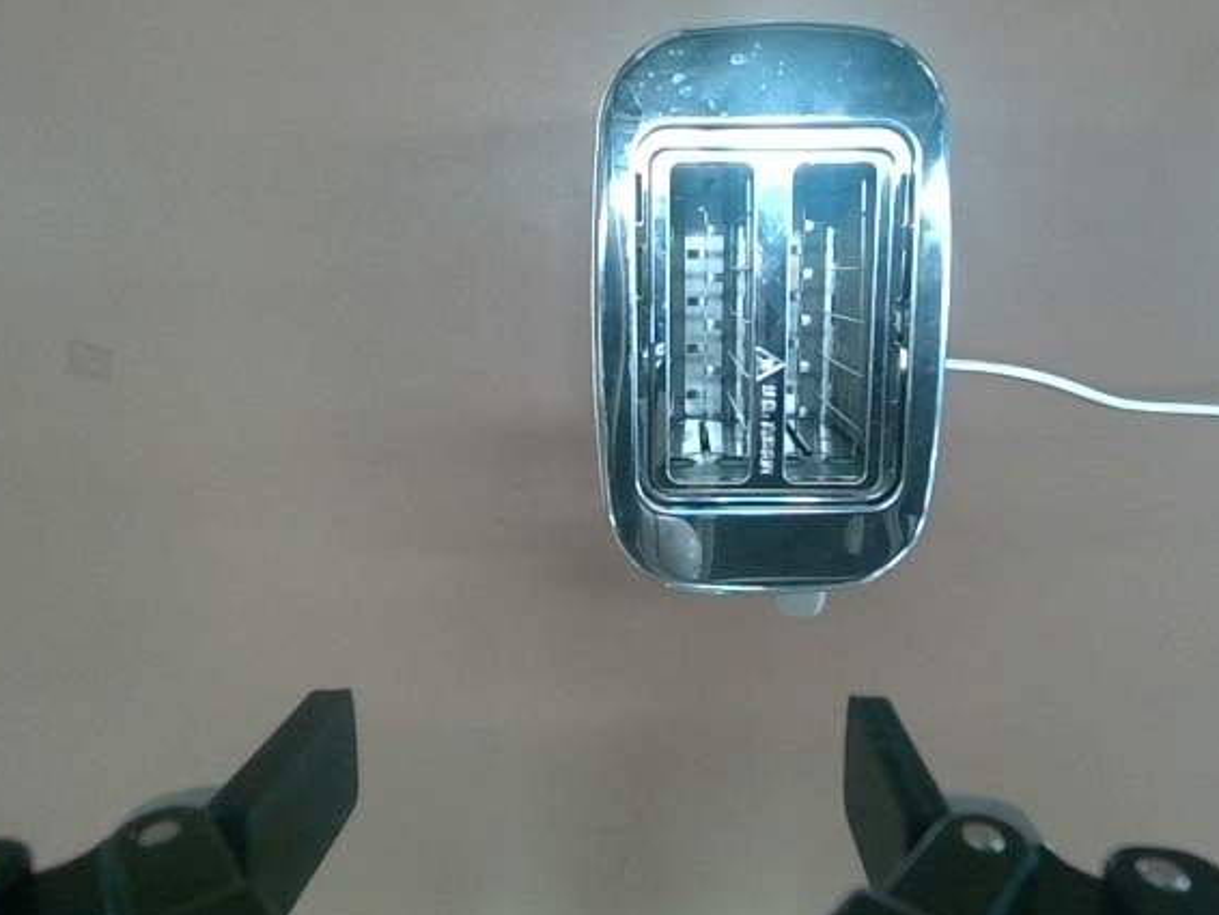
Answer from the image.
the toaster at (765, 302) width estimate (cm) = 15.4
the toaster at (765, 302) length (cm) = 24.6
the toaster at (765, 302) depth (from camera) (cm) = 36.7
